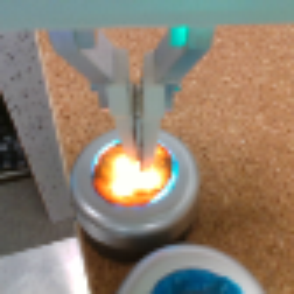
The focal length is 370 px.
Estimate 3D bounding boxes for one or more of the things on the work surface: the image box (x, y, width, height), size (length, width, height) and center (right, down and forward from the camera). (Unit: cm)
- silver round metal container: [70, 130, 130, 122]; [6.3, 5.6, 4.0]; [-0.6, 2.8, 19.4] cm

